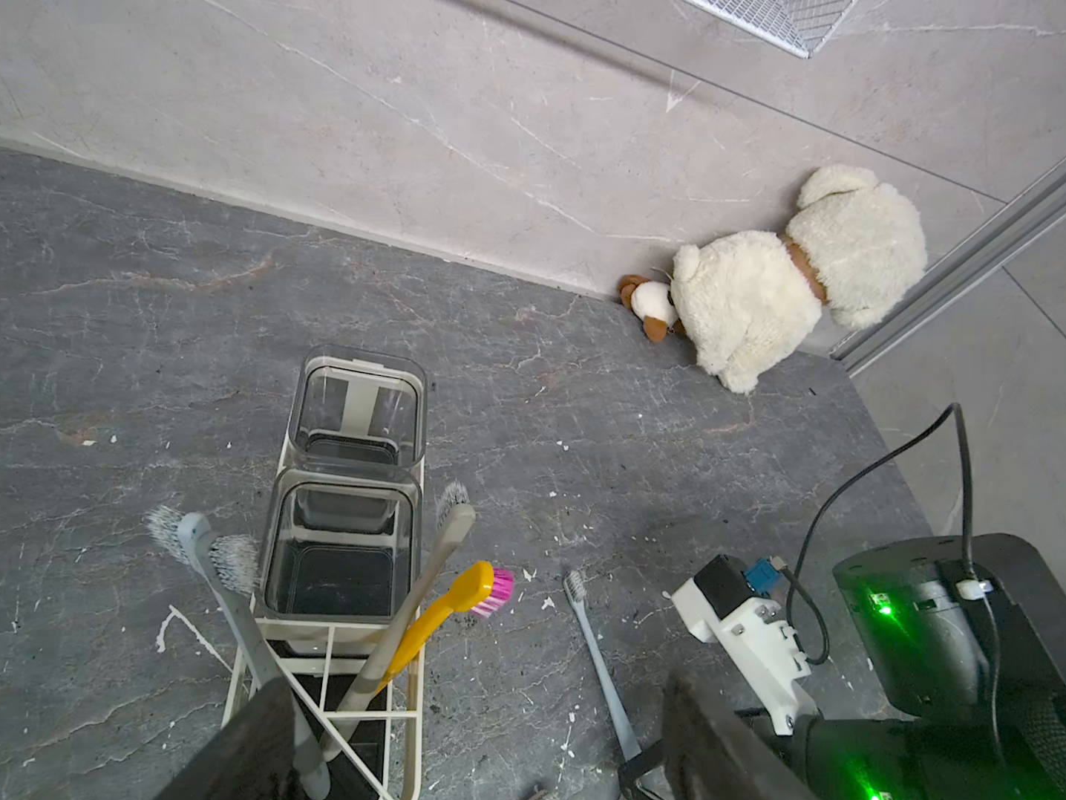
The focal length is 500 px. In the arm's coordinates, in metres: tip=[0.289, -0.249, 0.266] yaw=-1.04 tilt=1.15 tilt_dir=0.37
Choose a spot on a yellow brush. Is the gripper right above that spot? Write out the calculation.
Yellow brush: pixel (479, 592)
Where the gripper would land: (334, 792)
Error right in the image: about 0.022 m
Error up in the image: about 0.046 m
Image right, in the arm's axes = (cos(yaw), sin(yaw)) = (cos(-1.04), sin(-1.04)) = (0.506, -0.862)
Image up, in the arm's axes = (-sin(yaw), cos(yaw)) = (0.862, 0.506)
Move = error right * image right + error up * image up = 0.022 * (0.506, -0.862) + 0.046 * (0.862, 0.506) = (0.051, 0.004) m
New position = tip + move = (0.289, -0.249) + (0.051, 0.004) = (0.340, -0.245) m
Length of the move = sqrt(0.051^2 + 0.004^2) = 0.051 m
Lined up (within 0.02 m)? 0.051 >= 0.02, so no
